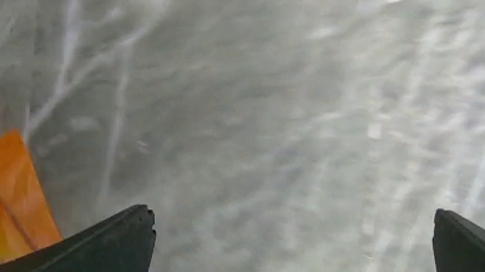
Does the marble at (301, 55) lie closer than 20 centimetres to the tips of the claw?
yes
